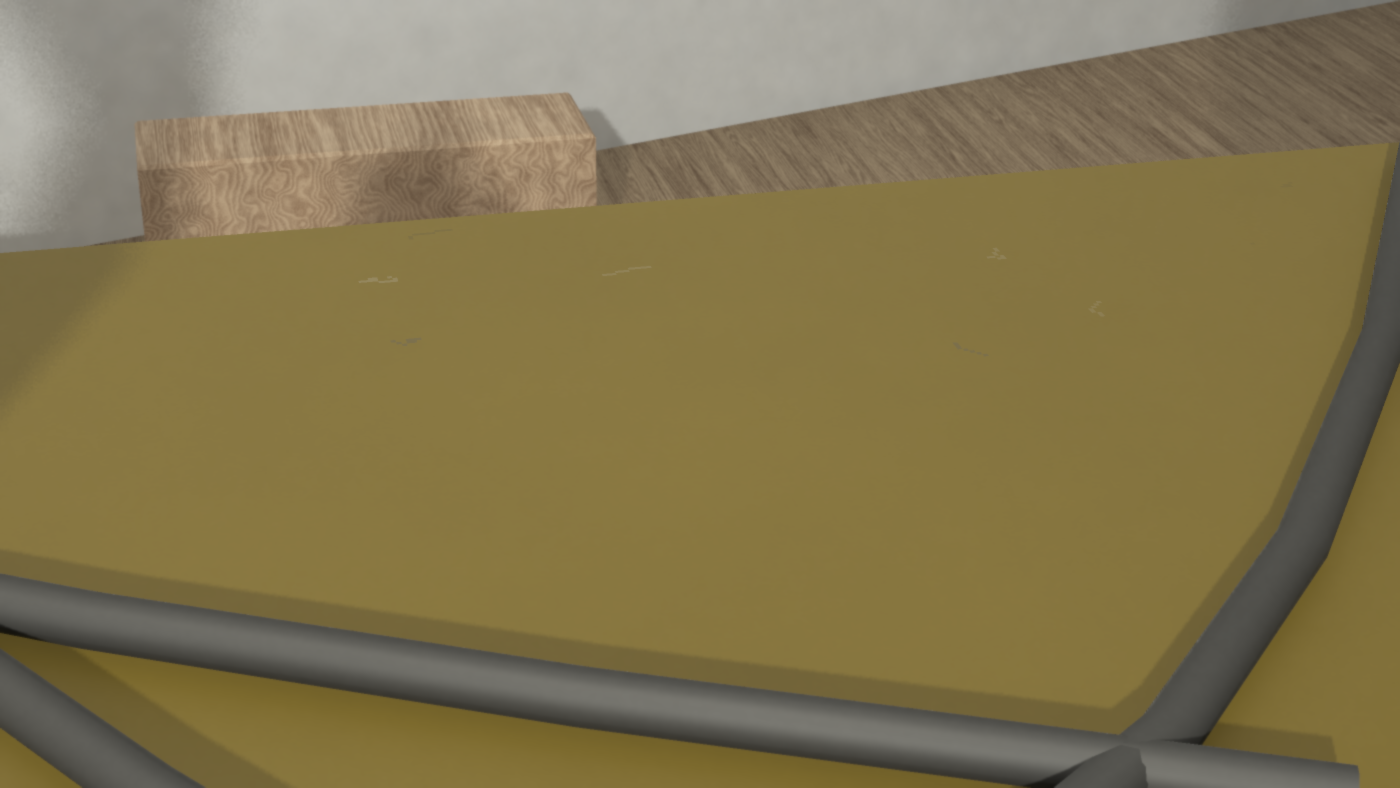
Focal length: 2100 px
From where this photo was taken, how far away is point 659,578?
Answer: 24.2cm.
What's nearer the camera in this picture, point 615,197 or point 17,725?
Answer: Point 17,725.
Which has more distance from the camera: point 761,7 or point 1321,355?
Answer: Point 761,7.
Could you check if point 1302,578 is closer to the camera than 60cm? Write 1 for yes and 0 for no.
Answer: 1
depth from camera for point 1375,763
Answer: 21.5cm.
